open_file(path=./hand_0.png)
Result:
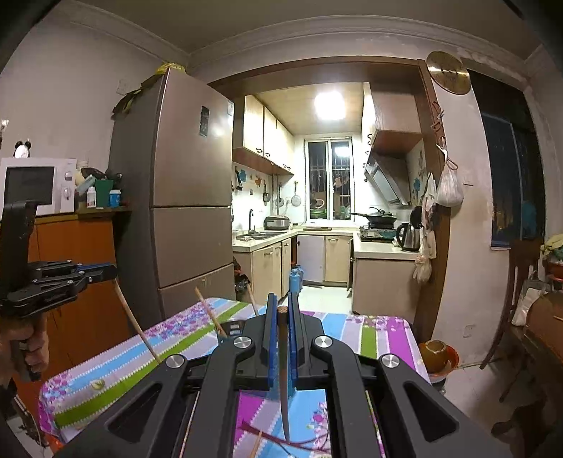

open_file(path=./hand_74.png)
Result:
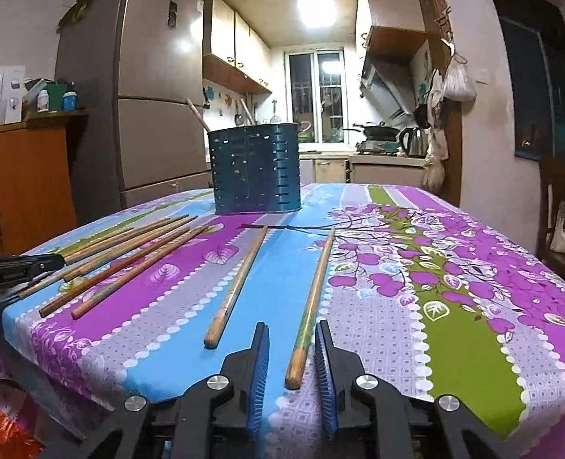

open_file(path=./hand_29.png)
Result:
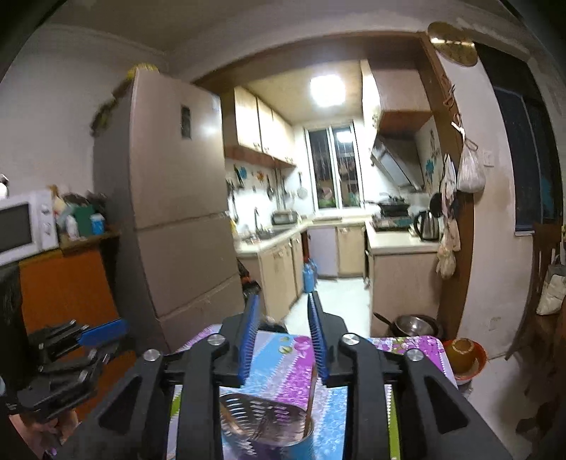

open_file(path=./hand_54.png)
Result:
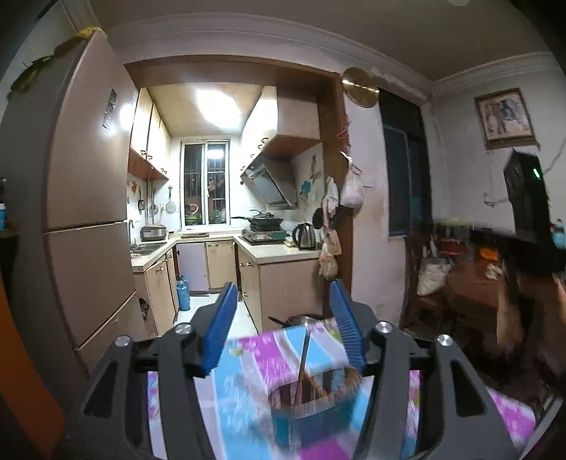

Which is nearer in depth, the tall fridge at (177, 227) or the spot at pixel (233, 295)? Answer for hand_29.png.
The tall fridge at (177, 227).

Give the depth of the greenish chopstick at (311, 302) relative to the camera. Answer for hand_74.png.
6.2 in.

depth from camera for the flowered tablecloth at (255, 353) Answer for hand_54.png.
21.4 in.

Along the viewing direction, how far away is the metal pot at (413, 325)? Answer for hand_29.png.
46.7 in.

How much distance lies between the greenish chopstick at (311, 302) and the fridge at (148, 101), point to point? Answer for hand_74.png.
43.1 in.

